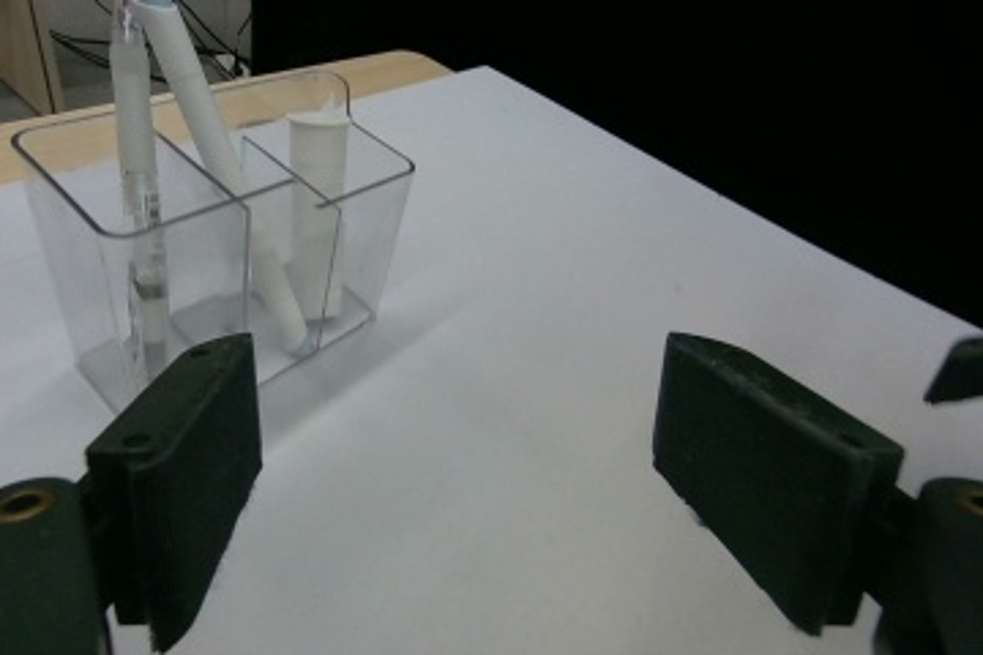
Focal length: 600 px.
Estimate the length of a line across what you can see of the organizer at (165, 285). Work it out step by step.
Physical span ≈ 13.4 cm
Edges: (52, 277), (408, 190)
Apparent span = sqrt((408 - 52)^2 + (277 - 190)^2) = 366 px
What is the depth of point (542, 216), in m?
0.401
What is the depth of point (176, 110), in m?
0.217
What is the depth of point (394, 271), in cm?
33.0
